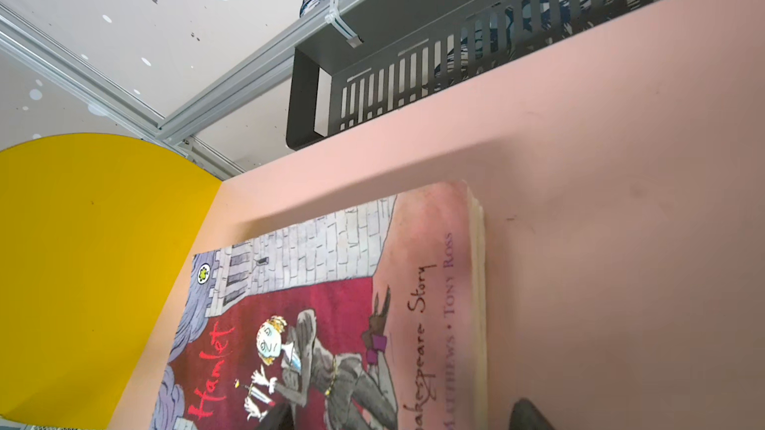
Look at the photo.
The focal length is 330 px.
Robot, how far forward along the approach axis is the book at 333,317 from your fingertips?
Roughly 4cm.
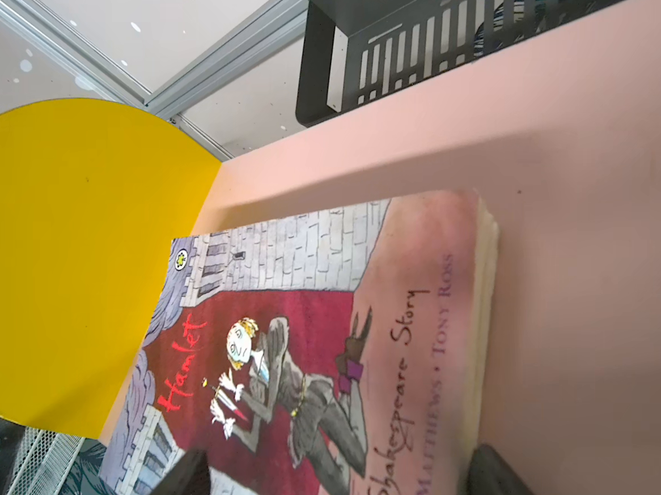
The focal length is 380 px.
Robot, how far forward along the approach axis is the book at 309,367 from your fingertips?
Roughly 5cm.
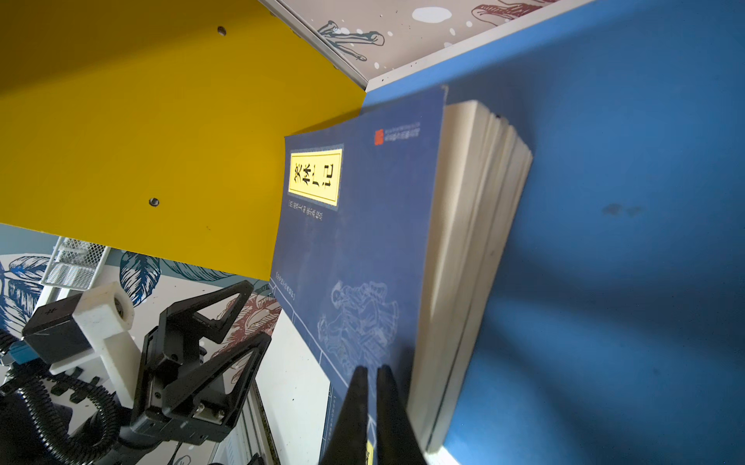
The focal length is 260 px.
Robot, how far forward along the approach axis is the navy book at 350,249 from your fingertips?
Roughly 5cm.
